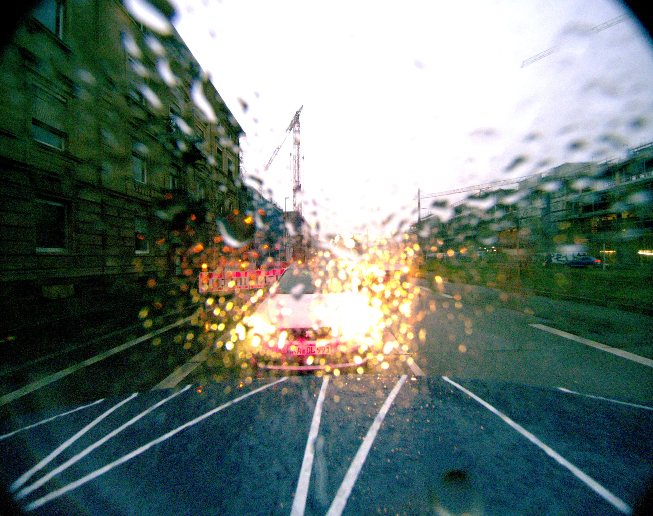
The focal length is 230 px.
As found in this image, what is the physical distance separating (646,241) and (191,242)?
68990 millimetres

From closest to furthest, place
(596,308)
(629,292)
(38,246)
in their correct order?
(596,308)
(38,246)
(629,292)

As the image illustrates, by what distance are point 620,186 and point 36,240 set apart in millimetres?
62600

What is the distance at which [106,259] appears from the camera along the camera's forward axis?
9639mm

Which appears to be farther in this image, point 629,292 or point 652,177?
point 652,177

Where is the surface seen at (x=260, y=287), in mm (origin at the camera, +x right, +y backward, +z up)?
(-3319, -11334, -1346)

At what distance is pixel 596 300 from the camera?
7188 millimetres

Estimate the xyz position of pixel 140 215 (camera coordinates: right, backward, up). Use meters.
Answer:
(-9.29, -11.40, 2.23)

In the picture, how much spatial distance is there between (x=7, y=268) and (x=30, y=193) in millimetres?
2433

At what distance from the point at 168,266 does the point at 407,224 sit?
28.2 m

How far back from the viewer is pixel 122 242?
1042 cm

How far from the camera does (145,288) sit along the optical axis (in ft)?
38.1

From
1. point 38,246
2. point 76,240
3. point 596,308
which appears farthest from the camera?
point 76,240

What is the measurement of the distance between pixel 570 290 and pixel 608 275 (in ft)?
46.8

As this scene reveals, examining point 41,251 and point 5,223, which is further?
point 41,251

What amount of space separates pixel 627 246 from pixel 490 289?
49410 millimetres

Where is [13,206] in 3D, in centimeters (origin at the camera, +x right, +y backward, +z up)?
(-942, -688, 161)

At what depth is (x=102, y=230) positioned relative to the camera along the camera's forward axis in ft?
31.2

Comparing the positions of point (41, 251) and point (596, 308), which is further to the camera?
point (41, 251)

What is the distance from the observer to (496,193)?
6448cm

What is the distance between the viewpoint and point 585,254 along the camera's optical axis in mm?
37803

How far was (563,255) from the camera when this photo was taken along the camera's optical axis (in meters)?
41.3

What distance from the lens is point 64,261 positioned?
8195 mm
